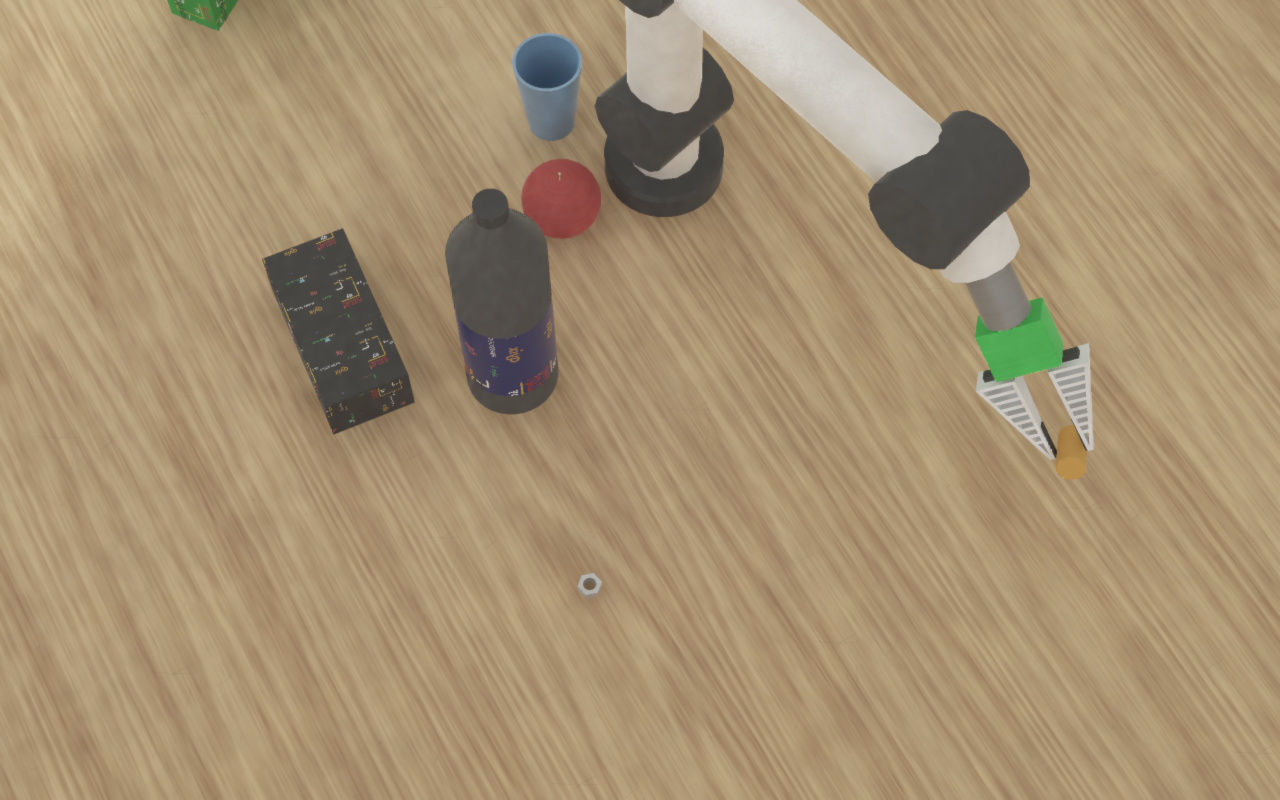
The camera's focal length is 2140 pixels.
In this image, the depth of the box at (339, 331) is roughly 2.0 m.
Comparing the spot at pixel (999, 63) and the bottle at (503, 305), the more distant object is the spot at pixel (999, 63).
distance from the box at (339, 331) to the bottle at (503, 305) is roughly 0.2 m
The z-distance from the camera to the cylinder at (1070, 454) is 1.9 m.
In camera coordinates, the cup at (548, 83) has a depth of 2.2 m.
The spot at pixel (339, 377) appears at a camera distance of 2.0 m.
The distance of the cylinder at (1070, 454) from the cup at (548, 83) is about 0.7 m.
